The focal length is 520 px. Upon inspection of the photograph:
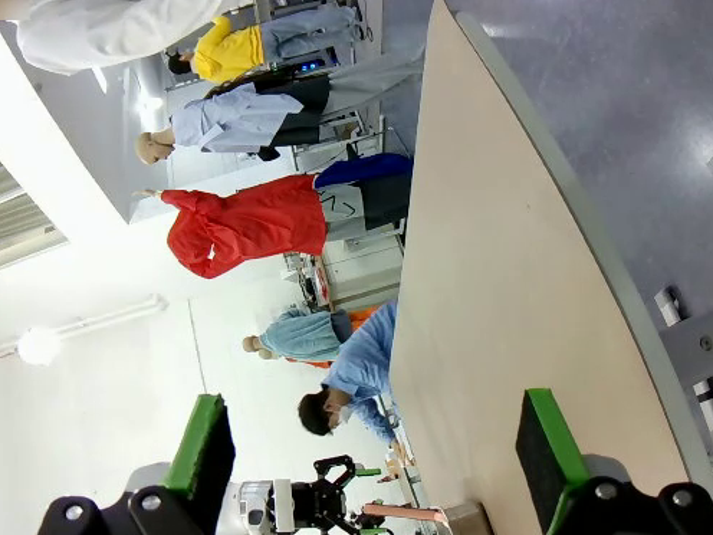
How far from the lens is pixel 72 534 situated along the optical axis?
0.074 meters

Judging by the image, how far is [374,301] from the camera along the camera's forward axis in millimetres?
4641

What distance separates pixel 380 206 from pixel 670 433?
8.000ft

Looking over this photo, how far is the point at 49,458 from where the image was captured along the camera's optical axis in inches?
165.49

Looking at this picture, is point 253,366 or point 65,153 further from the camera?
point 253,366

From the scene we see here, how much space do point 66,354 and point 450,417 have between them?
16.930 ft

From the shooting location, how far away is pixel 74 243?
4.693 metres

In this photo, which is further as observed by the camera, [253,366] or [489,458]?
[253,366]

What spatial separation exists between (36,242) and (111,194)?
3.903ft

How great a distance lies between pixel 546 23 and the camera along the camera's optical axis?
147.3 cm

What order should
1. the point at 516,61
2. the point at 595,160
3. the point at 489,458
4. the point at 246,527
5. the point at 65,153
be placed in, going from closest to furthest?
1. the point at 489,458
2. the point at 246,527
3. the point at 595,160
4. the point at 516,61
5. the point at 65,153

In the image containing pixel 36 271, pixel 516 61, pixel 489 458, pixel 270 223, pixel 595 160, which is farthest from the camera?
pixel 36 271

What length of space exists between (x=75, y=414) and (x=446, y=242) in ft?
16.738

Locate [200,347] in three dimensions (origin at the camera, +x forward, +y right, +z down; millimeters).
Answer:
(5155, -1605, 815)

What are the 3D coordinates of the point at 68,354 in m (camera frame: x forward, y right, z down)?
(4.777, -2.986, 0.891)

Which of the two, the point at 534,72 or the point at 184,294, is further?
the point at 184,294

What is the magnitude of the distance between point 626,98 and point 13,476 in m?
5.524

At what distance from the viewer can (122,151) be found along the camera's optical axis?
180.98 inches

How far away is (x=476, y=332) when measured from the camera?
506mm

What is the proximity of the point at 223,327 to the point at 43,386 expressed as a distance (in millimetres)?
2031

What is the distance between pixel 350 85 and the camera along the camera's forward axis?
2.391m

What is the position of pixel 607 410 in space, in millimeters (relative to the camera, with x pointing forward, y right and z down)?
(276, 148, 85)

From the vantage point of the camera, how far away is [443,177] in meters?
0.472
